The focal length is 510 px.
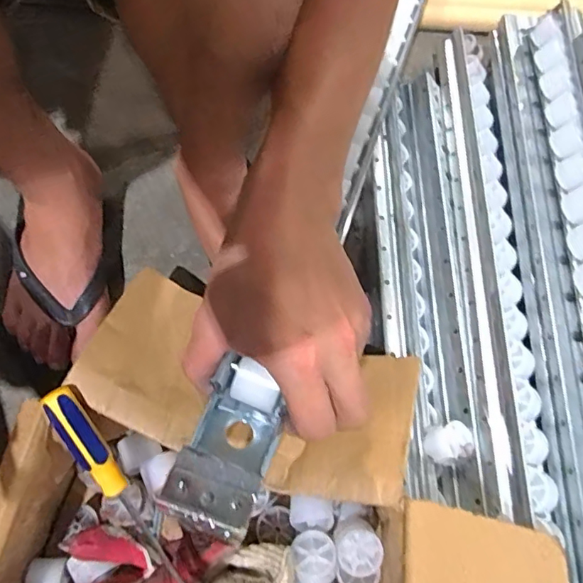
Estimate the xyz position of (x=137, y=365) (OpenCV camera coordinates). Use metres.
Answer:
(-0.119, 0.057, 0.393)

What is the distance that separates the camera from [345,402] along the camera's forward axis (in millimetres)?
271

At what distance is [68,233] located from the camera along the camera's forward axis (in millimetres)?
461

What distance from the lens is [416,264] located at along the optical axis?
51.5 centimetres

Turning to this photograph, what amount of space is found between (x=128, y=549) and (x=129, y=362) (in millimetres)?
150

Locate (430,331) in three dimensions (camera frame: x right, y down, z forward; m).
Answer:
(0.131, 0.037, 0.490)

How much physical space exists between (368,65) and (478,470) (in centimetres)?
32.7

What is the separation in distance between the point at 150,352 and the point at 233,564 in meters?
0.171

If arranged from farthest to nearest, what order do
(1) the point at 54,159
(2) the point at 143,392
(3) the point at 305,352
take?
(1) the point at 54,159 → (2) the point at 143,392 → (3) the point at 305,352

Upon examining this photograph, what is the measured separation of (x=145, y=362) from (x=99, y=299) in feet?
0.345

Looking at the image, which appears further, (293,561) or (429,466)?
(429,466)

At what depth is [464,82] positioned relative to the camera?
59.4 centimetres

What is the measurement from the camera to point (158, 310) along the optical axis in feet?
1.393

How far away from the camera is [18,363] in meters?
0.481

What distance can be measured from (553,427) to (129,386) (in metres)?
0.341

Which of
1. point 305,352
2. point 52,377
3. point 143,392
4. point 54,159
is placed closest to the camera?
point 305,352

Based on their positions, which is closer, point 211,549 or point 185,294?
point 211,549

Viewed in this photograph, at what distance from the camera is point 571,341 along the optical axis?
44.1 centimetres

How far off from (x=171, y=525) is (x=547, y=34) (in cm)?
60.5

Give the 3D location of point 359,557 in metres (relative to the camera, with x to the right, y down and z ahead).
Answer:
(0.051, 0.201, 0.390)

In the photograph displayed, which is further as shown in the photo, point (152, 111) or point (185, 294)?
point (152, 111)

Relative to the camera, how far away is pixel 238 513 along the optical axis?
0.800 ft

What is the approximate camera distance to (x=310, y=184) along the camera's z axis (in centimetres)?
27.4
